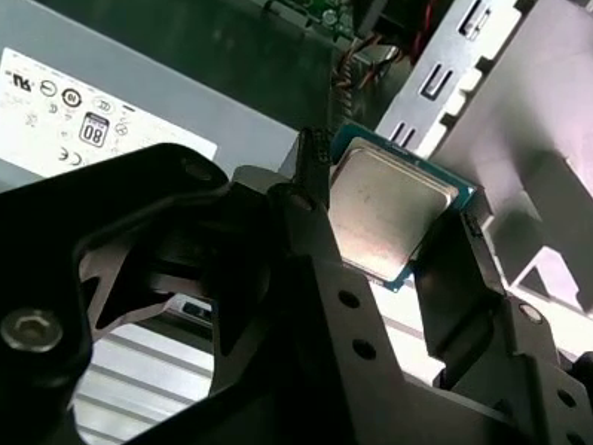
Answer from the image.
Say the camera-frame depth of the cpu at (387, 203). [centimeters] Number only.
14.5
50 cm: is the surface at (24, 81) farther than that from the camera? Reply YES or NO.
NO
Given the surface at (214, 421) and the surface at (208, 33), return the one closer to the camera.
surface at (214, 421)
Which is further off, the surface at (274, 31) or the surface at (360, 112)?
surface at (274, 31)
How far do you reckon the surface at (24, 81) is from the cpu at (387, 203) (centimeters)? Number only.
14.2
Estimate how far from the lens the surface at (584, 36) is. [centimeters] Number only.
33.2
